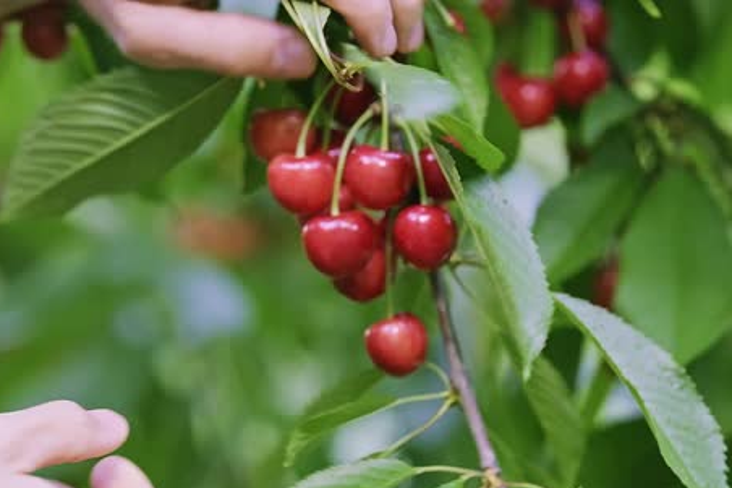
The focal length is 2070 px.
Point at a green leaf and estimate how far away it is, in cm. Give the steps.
Position in the image: (114, 136)
Endpoints: (5, 192), (238, 80)
Size in pixels = sqrt((238 - 5)**2 + (192 - 80)**2) = 259 px
Real size ~ 8.3 cm
Depth = focal length * real size / size in pixels = 2070 * 8.3 / 259 = 66.3 cm
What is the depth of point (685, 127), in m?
0.769
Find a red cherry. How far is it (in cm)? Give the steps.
Position in the image: (340, 242)
Endpoints: (305, 248), (376, 237)
Size in pixels = sqrt((376 - 305)**2 + (248 - 237)**2) = 72 px
Real size ~ 2.1 cm
Depth = focal length * real size / size in pixels = 2070 * 2.1 / 72 = 60.4 cm
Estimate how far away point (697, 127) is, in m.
0.767
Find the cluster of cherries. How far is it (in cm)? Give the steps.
Position in the image: (360, 211)
Endpoints: (298, 111), (425, 357)
Size in pixels = sqrt((425 - 298)**2 + (357 - 111)**2) = 277 px
Real size ~ 8.2 cm
Depth = focal length * real size / size in pixels = 2070 * 8.2 / 277 = 61.3 cm
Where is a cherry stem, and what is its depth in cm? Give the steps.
Position in the image: (344, 159)
Endpoints: (331, 214), (370, 107)
Size in pixels = sqrt((370 - 331)**2 + (214 - 107)**2) = 114 px
Real size ~ 3.4 cm
Depth = focal length * real size / size in pixels = 2070 * 3.4 / 114 = 61.7 cm
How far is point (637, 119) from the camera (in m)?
0.760
